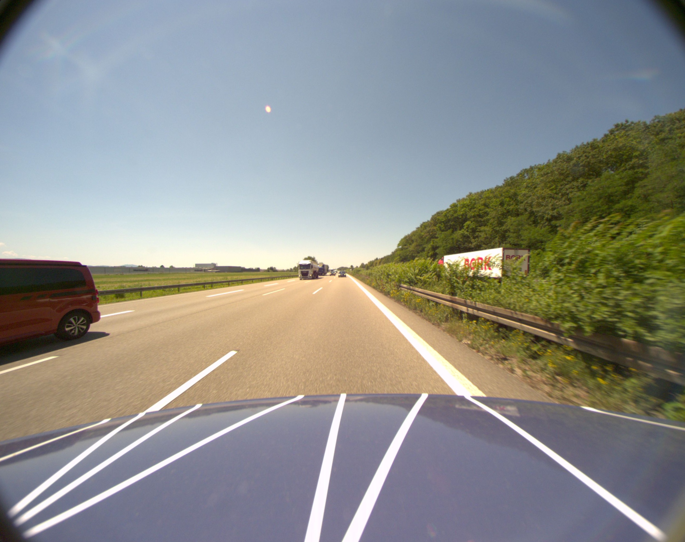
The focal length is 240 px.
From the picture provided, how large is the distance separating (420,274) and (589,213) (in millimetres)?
38152

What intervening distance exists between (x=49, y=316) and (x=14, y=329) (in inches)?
24.6

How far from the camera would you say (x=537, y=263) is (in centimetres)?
2104

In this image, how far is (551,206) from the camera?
126 feet

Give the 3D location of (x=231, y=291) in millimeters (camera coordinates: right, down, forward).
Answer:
(-10208, 1612, 21815)

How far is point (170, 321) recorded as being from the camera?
8613mm

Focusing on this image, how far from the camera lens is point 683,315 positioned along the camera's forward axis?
2347 mm

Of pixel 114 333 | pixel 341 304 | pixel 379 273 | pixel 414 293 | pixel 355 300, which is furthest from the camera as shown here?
pixel 379 273

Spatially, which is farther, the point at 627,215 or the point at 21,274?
the point at 627,215

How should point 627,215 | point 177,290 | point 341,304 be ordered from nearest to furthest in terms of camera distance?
point 341,304
point 177,290
point 627,215

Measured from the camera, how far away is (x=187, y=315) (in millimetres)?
9872

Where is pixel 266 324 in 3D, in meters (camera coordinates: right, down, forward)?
(-2.49, 1.63, 7.77)

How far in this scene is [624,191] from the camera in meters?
32.0

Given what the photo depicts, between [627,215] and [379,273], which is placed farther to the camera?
[627,215]

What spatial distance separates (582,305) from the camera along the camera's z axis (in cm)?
367

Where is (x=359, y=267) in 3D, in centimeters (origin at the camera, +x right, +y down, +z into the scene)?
(396, -145, 6150)

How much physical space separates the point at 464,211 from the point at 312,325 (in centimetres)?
7263

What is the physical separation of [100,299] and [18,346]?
1.92m

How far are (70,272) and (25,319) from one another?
1.46 metres

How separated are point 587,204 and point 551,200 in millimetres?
11751

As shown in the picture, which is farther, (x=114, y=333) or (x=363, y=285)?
(x=363, y=285)

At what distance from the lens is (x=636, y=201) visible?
26986 millimetres

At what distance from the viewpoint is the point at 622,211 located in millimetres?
28839
